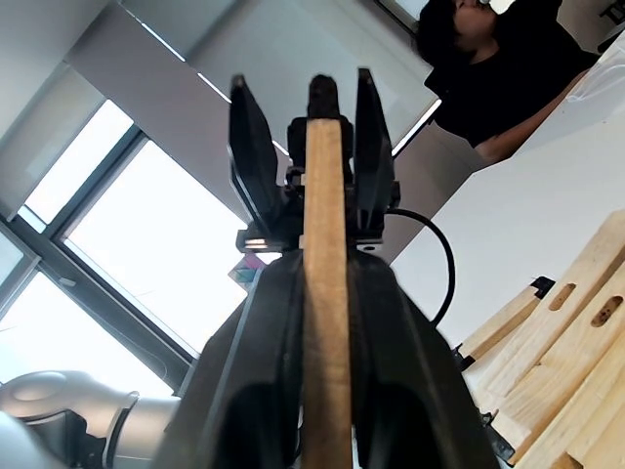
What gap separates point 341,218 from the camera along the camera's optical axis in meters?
0.091

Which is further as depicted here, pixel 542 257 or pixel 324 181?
pixel 542 257

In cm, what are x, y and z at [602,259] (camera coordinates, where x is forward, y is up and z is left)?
(25.4, -0.9, -24.6)

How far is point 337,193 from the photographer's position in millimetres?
97

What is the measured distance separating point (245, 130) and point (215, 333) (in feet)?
0.221

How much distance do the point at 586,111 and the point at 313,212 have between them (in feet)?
2.464

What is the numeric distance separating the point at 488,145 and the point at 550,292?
902 mm

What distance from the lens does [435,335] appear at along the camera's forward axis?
0.063m

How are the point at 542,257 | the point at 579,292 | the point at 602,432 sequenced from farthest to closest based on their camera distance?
1. the point at 542,257
2. the point at 579,292
3. the point at 602,432

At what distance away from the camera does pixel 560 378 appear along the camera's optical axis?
0.205 metres

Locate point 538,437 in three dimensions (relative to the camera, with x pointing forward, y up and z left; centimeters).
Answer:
(18.7, -12.0, -14.1)

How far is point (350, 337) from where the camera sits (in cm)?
7.1

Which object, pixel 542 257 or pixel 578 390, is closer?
pixel 578 390

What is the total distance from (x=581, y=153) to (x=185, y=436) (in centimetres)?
61.7

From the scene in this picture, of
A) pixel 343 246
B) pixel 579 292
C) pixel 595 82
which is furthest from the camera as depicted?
pixel 595 82

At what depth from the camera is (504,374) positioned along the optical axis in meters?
0.251

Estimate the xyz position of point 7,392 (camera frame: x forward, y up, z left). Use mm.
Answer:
(219, -108, 234)

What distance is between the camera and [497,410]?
23.0 centimetres

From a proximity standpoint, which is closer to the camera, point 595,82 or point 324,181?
point 324,181

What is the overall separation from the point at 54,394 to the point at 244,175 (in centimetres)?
25.0

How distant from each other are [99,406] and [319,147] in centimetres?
26.6

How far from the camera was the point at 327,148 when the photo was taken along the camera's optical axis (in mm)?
107

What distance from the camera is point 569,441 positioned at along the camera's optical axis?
16.9cm
